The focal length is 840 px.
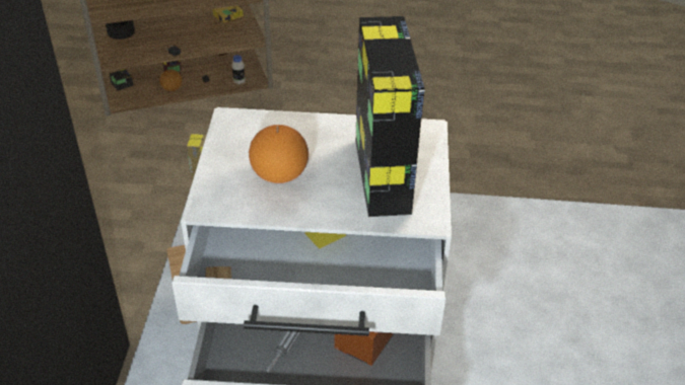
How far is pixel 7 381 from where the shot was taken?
1541mm

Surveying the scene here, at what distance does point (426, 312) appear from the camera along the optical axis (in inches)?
41.12

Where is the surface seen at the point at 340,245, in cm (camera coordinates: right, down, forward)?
(-0.3, 7.6, 119.0)

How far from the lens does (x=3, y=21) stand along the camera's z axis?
1.44 metres

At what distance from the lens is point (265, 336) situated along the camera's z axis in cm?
127.4

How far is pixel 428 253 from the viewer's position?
3.871 feet

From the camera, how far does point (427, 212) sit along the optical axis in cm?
112.8

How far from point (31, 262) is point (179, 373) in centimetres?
40.1

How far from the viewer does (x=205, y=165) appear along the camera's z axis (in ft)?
3.91

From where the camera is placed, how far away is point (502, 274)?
1613 millimetres

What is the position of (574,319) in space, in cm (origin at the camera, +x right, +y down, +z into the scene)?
(43.0, 23.6, 153.1)

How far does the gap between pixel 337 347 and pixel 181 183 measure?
1.62 m

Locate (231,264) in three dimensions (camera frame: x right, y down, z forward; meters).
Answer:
(-0.153, 0.100, 1.159)

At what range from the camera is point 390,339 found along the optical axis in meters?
1.27
